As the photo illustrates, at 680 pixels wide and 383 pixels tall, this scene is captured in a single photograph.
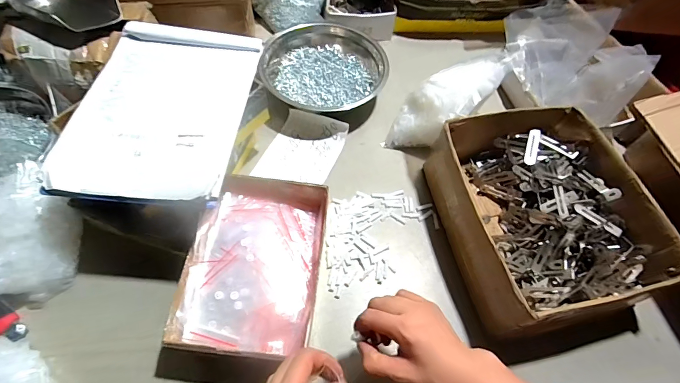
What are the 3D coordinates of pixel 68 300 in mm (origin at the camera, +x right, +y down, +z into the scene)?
(-387, 155, 511)

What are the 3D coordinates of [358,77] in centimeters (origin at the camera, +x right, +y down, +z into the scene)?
(3.9, -24.1, 75.6)

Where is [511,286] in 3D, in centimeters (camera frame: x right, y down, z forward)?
(21.2, 11.7, 44.4)

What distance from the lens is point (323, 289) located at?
54.0cm

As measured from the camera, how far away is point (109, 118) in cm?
48.4

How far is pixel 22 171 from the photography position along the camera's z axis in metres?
0.503

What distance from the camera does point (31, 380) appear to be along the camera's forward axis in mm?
425

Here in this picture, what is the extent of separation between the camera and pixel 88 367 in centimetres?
47.3

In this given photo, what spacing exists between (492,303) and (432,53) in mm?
677

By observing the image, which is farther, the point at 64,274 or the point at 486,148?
the point at 486,148

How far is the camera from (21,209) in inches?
19.32

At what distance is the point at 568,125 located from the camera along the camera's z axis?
2.053 ft

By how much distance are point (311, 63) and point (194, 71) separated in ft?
0.955

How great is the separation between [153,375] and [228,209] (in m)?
0.240

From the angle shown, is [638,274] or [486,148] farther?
[486,148]

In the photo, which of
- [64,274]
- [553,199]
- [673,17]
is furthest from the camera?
[673,17]

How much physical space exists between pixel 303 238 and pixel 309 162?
0.181 m

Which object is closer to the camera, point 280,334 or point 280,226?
point 280,334

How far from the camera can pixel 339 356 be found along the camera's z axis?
0.502m

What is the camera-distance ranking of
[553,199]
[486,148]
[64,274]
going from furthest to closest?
1. [486,148]
2. [553,199]
3. [64,274]

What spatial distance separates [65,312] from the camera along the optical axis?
50.3 cm

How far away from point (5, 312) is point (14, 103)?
1.330ft

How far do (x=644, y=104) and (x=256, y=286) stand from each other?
0.648 m
